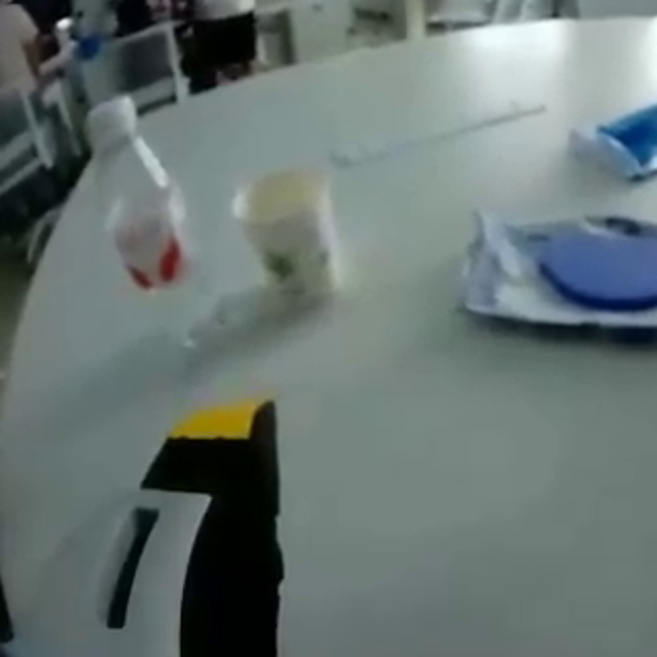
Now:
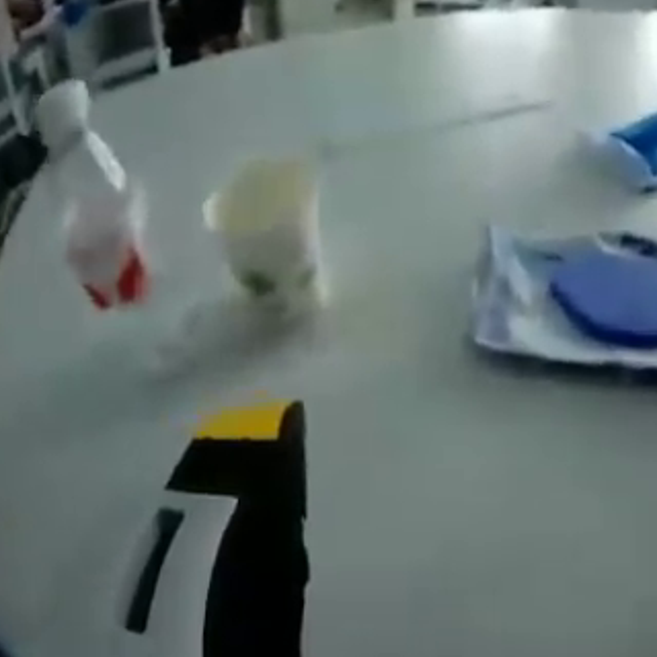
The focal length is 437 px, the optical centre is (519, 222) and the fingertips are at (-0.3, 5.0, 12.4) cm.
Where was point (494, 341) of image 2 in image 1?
[482, 306]
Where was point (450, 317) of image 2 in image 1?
[448, 292]
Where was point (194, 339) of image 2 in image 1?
[223, 322]
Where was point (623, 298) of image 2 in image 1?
[605, 270]
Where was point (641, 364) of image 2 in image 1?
[619, 323]
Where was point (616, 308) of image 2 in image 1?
[599, 279]
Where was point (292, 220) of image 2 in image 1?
[309, 208]
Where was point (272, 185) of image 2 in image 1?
[289, 181]
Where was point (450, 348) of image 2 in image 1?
[448, 317]
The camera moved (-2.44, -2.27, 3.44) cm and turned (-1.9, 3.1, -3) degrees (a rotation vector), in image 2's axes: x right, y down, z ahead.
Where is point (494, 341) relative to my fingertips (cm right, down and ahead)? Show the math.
Same point in image 1: (482, 306)
Lens distortion: small
Corrected for the turn = (482, 306) rotated by (1.9, -3.1, 3) degrees = (454, 289)
Shift in y = 289 - 341 = -52 px
Pixels from centre = 289 - 222 = 67 px
Depth = (focal length * move down - pixels from centre * move ahead) / shift = (437 * (-2.27) - 67 * 3.44) / (-52) = (-991.99 - 230.48) / (-52) = -1222.47 / (-52) = 23.5 cm
Right of the camera = (x - centre x) * depth / focal length = (494 - 519) * 23.5 / 437 = -1.3 cm
Down from the camera = (y - centre y) * depth / focal length = (341 - 222) * 23.5 / 437 = 6.4 cm
Offset = (right, down, depth) - fingertips = (-1.3, 6.4, 23.5) - (-0.3, 5.0, 12.4) = (-1.0, 1.4, 11.1) cm
Would closing now pinch that exact spot? no
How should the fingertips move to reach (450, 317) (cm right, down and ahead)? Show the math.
Same point in image 1: (448, 292)
Lens distortion: small
Corrected for the turn = (448, 292) rotated by (1.9, -3.1, 3) degrees = (421, 273)
Shift in y = 273 - 317 = -44 px
Pixels from centre = 273 - 222 = 51 px
Depth = (focal length * move down - pixels from centre * move ahead) / shift = (437 * (-2.27) - 51 * 3.44) / (-44) = (-991.99 - 175.44) / (-44) = -1167.43 / (-44) = 26.5 cm
Right of the camera ~ -4.3 cm
Down from the camera ~ 5.9 cm
Offset = (right, down, depth) - fingertips = (-4.3, 5.9, 26.5) - (-0.3, 5.0, 12.4) = (-4.0, 0.9, 14.1) cm
Would closing now pinch that exact spot? no
